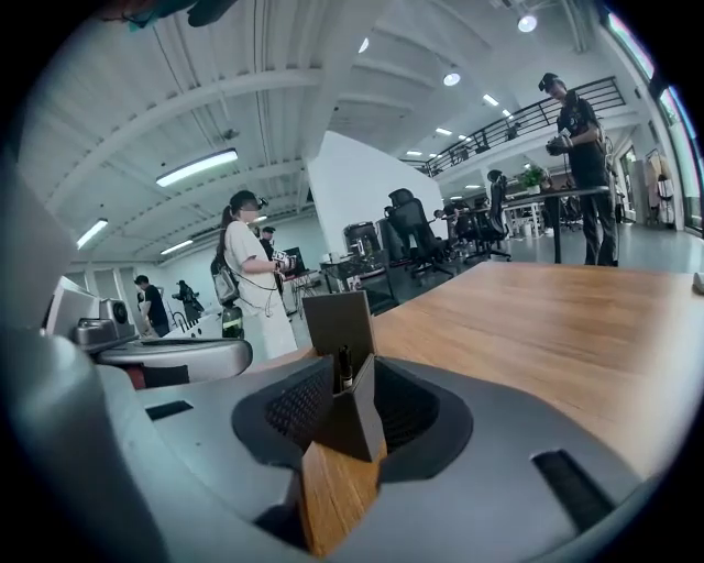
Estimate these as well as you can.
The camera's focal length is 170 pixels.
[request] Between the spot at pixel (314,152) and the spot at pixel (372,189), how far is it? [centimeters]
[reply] 154.9 cm
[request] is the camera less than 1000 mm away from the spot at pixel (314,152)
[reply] No
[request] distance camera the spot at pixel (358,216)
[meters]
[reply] 3.255 m
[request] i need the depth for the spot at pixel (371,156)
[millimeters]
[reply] 3518 mm
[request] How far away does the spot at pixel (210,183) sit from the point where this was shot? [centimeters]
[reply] 223.8 cm
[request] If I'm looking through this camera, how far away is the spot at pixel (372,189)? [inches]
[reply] 135.6 in
